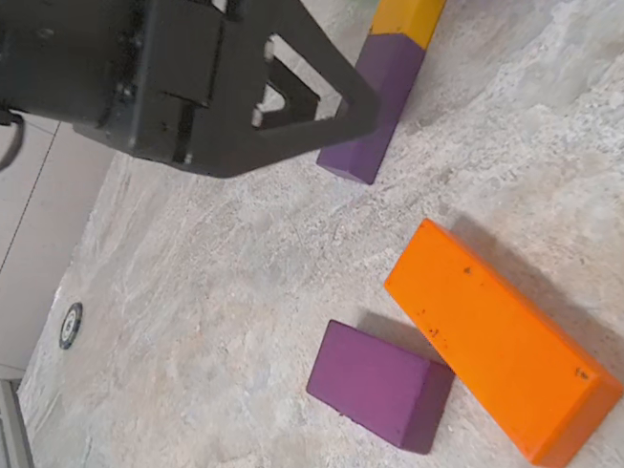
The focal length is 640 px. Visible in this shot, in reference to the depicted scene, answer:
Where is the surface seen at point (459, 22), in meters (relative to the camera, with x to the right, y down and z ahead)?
(0.064, -0.085, 0.281)

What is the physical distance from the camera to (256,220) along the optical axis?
373 mm

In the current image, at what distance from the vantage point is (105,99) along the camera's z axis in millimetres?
235

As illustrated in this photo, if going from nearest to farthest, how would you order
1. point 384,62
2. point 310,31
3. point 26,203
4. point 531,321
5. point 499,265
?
point 531,321 → point 499,265 → point 310,31 → point 384,62 → point 26,203

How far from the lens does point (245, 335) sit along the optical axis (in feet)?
1.117

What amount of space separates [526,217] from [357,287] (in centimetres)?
8.6

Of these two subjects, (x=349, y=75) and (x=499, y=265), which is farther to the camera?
(x=349, y=75)

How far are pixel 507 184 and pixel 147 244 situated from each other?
341 millimetres

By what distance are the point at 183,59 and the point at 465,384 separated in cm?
13.5

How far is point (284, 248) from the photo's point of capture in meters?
0.338

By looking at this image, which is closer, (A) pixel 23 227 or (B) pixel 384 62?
(B) pixel 384 62

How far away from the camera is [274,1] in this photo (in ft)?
0.774

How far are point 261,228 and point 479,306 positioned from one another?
18.5 cm

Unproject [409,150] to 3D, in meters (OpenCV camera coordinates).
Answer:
(0.043, -0.033, 0.279)

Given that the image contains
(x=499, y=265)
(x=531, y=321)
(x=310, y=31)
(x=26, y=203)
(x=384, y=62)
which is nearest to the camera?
(x=531, y=321)

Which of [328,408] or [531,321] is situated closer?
[531,321]

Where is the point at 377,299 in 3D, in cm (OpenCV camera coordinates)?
(2.8, 2.6, 26.4)

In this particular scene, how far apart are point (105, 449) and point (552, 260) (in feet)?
1.139

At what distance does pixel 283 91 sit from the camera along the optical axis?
267 millimetres

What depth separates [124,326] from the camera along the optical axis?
487 millimetres

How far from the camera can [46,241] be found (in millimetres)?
724

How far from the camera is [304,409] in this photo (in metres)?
0.278

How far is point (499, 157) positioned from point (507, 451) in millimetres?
98
